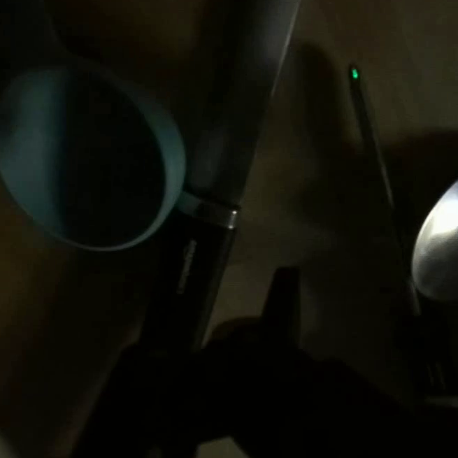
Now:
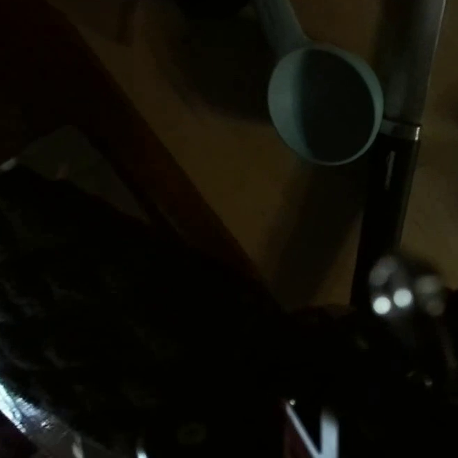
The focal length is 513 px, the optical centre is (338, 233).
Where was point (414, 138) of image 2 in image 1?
[228, 225]
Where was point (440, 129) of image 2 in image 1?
[268, 215]
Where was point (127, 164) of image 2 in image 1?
out of view
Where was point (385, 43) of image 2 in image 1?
[198, 84]
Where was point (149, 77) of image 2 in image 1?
out of view
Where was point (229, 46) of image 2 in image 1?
out of view
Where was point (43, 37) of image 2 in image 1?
out of view
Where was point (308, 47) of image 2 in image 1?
[69, 66]
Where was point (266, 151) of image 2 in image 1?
[5, 208]
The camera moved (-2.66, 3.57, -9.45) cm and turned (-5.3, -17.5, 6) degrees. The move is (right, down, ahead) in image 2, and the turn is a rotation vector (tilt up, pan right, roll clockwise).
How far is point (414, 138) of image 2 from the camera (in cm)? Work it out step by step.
In image 1: (228, 225)
Lens distortion: small
With the camera's turn undone = (228, 225) rotated by (5.3, 17.5, -6) degrees = (383, 181)
Disparity in y = 181 - 138 = 43 px
Pixels from centre = 181 - 233 = -52 px
Depth = (focal length × move down - pixels from centre × move ahead) / disparity = (513 × 3.57 - (-52) × (-9.45)) / 43 = (1831.41 - 491.4) / 43 = 1340.01 / 43 = 31.2 cm
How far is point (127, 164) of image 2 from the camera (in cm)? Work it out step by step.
In image 1: out of view, so can't triangulate
Depth ≈ 22.7 cm
